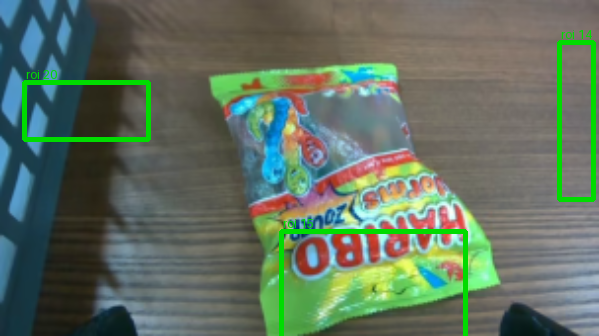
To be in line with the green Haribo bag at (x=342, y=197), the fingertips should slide 1.3cm right.
